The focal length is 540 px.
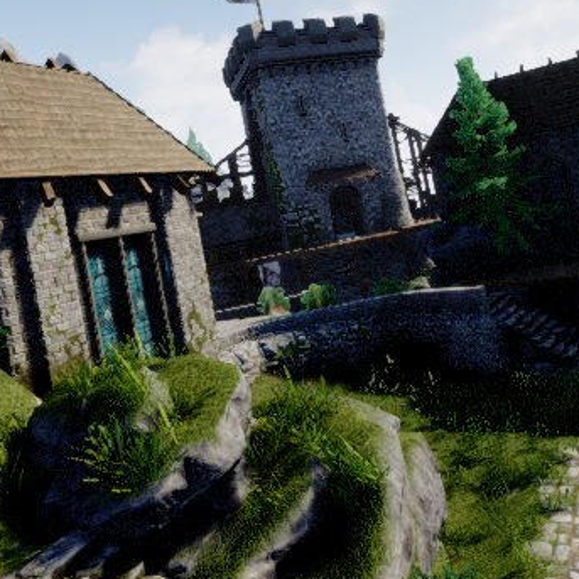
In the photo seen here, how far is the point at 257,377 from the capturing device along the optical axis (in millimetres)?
18683

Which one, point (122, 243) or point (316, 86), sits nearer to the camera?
point (122, 243)

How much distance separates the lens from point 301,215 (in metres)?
40.6

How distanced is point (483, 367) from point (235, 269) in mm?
23540

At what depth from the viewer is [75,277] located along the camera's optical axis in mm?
12267

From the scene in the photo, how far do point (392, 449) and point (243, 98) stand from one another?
137ft

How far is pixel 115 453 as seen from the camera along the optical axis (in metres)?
7.90

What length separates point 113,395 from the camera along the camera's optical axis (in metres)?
8.78

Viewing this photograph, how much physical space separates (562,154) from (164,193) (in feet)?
61.2

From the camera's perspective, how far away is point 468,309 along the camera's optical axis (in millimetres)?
18316

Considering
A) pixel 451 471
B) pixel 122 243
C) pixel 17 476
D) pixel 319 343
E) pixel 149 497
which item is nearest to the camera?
pixel 149 497

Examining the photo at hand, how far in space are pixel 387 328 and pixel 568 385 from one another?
6.28 metres

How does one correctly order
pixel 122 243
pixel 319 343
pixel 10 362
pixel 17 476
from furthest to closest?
pixel 319 343, pixel 122 243, pixel 10 362, pixel 17 476

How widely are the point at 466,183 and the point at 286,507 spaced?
1893 centimetres

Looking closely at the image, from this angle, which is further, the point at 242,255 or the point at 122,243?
the point at 242,255

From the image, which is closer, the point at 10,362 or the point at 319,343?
the point at 10,362

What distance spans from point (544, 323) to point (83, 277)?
14721 mm

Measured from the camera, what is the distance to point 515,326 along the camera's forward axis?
1767cm

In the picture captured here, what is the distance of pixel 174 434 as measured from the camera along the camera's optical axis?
26.8ft

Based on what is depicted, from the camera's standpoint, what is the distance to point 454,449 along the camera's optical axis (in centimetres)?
1303

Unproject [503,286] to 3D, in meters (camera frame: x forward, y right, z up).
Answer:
(20.37, 8.24, 0.20)

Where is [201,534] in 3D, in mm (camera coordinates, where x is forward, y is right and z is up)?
(8048, -1126, -3167)

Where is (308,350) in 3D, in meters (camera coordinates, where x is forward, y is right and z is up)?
(19.47, 0.71, -1.96)
